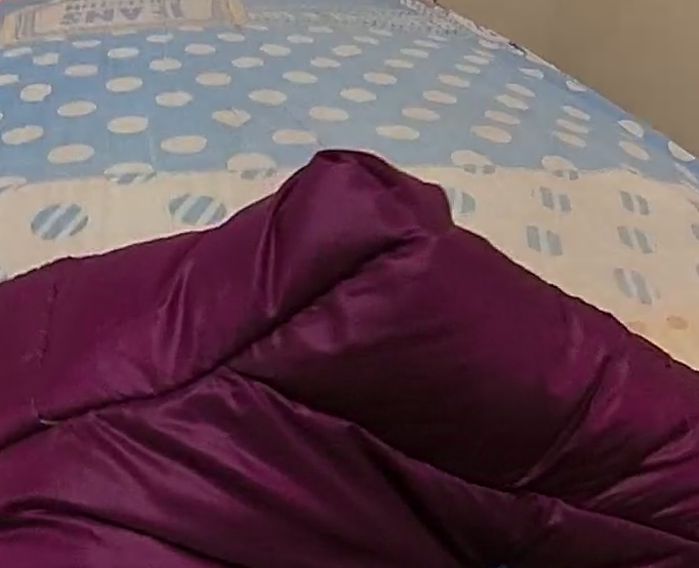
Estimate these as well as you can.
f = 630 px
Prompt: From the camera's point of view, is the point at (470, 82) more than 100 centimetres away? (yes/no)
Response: no

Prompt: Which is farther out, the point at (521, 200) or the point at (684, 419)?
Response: point at (521, 200)

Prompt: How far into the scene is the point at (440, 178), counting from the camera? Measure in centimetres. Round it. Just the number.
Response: 38

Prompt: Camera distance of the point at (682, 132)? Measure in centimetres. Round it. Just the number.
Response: 143

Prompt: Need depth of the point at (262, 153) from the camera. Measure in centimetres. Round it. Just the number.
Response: 38

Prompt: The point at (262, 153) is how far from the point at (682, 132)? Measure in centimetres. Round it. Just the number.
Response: 144

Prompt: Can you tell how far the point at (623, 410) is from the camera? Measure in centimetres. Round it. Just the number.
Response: 10

